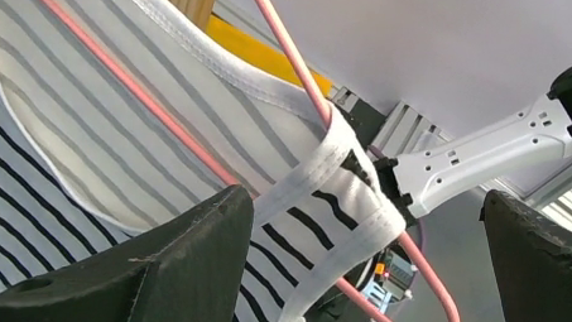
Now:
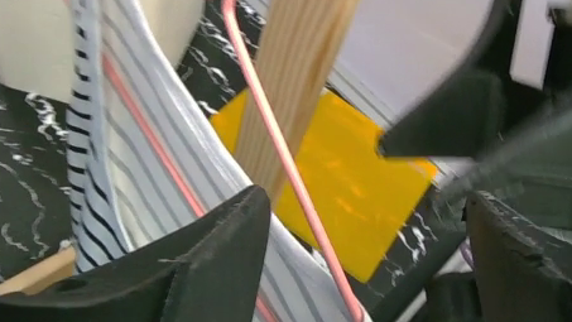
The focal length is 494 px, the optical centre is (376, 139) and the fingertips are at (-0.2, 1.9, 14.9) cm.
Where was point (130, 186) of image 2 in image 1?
[16, 65]
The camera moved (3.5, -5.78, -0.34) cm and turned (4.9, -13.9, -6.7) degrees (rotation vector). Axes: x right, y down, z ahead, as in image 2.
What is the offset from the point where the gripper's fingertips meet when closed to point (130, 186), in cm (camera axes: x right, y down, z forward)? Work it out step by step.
In image 1: (16, 65)
Lens distortion: small
With the camera's turn undone = (16, 65) rotated by (-4.9, 13.9, 6.7) degrees = (184, 85)
Disparity in y = 85 - 186 = -101 px
Pixels from centre = 85 - 139 = -54 px
Depth = (focal length × move down - pixels from centre × move ahead) / disparity = (494 × (-5.78) - (-54) × (-0.34)) / (-101) = (-2855.32 - 18.36) / (-101) = -2873.68 / (-101) = 28.5 cm
Right of the camera = (x - centre x) × depth / focal length = (130 - 376) × 28.5 / 494 = -14.2 cm
Down from the camera = (y - centre y) × depth / focal length = (186 - 139) × 28.5 / 494 = 2.7 cm
From the fingertips = (right, down, depth) - fingertips = (-14.2, 2.7, 28.5) - (-0.2, 1.9, 14.9) = (-14.0, 0.8, 13.6) cm
Between the fingers? no
